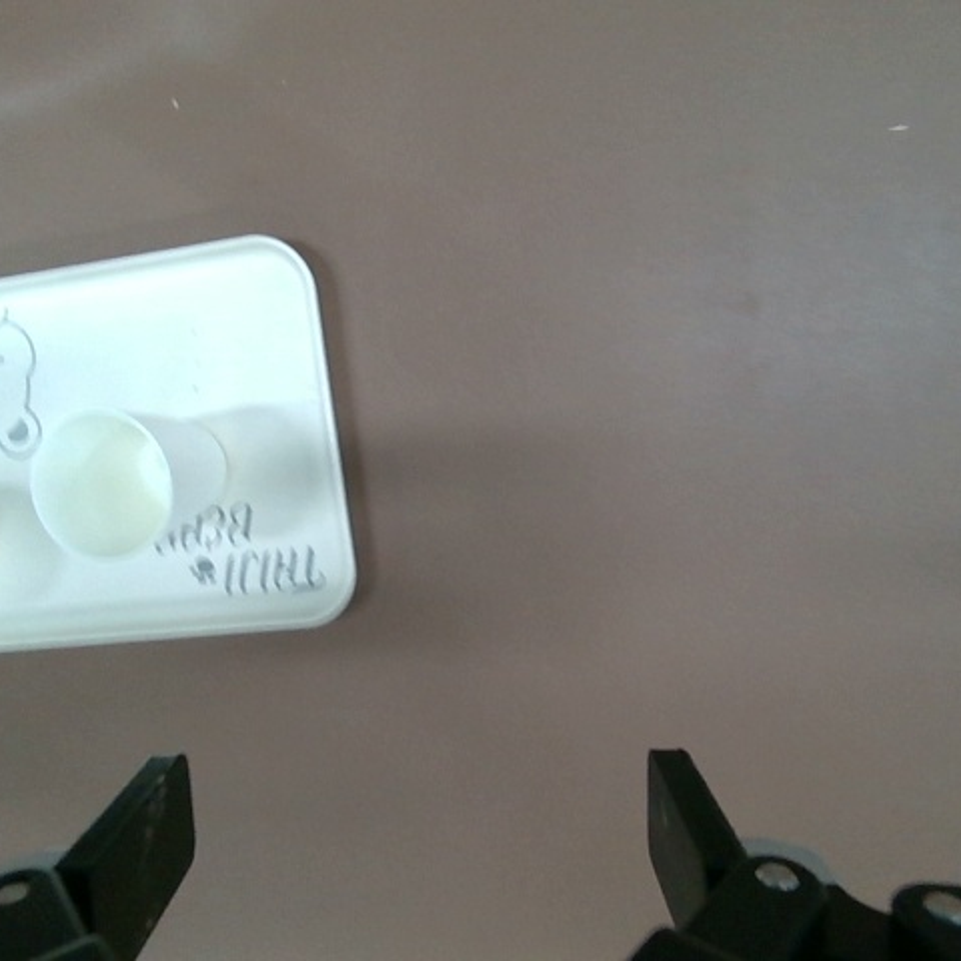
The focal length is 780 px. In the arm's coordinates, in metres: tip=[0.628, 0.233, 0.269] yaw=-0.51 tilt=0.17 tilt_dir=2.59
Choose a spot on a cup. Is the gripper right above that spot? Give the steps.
Cup: pixel (117, 475)
Going straight down, the gripper lands at: (532, 538)
Gap right in the image: about -0.219 m
Gap up in the image: about 0.038 m
Image right, in the arm's axes = (cos(yaw), sin(yaw)) = (cos(-0.51), sin(-0.51)) = (0.873, -0.488)
Image up, in the arm's axes = (-sin(yaw), cos(yaw)) = (0.488, 0.873)
Move = gap right * image right + gap up * image up = -0.219 * (0.873, -0.488) + 0.038 * (0.488, 0.873) = (-0.173, 0.140) m
New position = tip + move = (0.628, 0.233) + (-0.173, 0.140) = (0.455, 0.373) m
Length of the move = sqrt((-0.173)^2 + 0.140^2) = 0.223 m
Lined up (within 0.02 m)? 0.223 >= 0.02, so no
